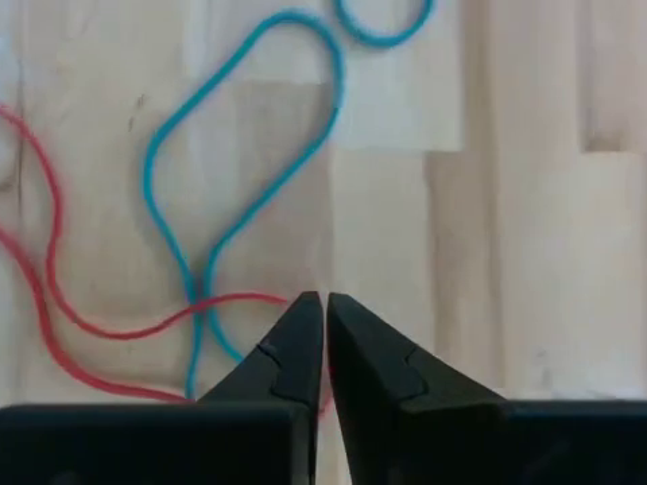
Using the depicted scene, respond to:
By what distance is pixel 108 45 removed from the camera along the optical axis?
0.120m

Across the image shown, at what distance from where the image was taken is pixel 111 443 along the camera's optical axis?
0.108ft

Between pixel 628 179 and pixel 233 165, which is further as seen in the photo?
pixel 628 179

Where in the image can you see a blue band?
(239, 175)

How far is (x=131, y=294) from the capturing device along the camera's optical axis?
12.2 cm

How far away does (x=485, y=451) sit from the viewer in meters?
0.041

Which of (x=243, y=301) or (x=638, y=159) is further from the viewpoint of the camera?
(x=638, y=159)

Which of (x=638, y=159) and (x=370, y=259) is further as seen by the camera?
(x=638, y=159)

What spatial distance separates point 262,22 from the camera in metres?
0.130

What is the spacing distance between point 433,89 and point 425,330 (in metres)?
0.077

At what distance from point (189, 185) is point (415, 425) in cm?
9.5

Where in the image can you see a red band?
(50, 270)

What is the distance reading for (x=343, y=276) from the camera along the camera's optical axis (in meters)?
0.136

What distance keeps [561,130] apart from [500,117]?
23mm

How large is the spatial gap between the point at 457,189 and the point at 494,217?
0.016 metres

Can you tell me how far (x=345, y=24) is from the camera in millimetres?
136

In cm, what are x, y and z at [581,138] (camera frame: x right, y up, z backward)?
(8.7, 3.5, -15.5)

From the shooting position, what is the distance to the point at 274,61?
0.131m

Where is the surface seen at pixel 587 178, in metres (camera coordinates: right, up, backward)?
(0.089, 0.022, -0.155)
